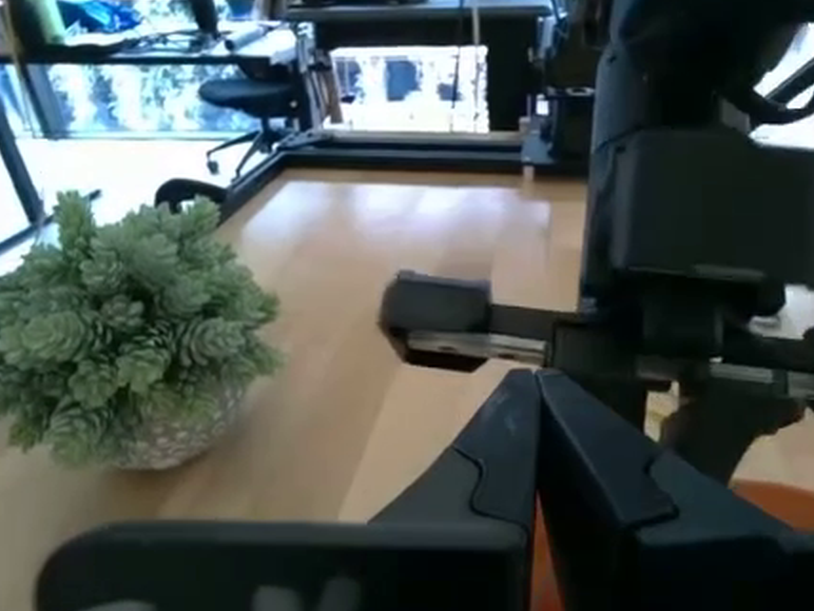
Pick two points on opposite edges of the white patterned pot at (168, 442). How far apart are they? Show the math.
Real span ~ 6.8 cm
Edges: (113, 464), (237, 415)
Span in the image = sqrt((237 - 113)**2 + (464 - 415)**2) = 133 px
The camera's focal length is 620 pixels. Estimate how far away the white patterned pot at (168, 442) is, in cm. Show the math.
Depth = focal length * real span / span in the image = 620 * 6.8 / 133 = 31.7 cm
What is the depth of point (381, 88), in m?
3.041
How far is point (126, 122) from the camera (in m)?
3.529
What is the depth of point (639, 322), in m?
0.186
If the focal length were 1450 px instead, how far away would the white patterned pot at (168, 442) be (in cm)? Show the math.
Depth = focal length * real span / span in the image = 1450 * 6.8 / 133 = 74.1 cm
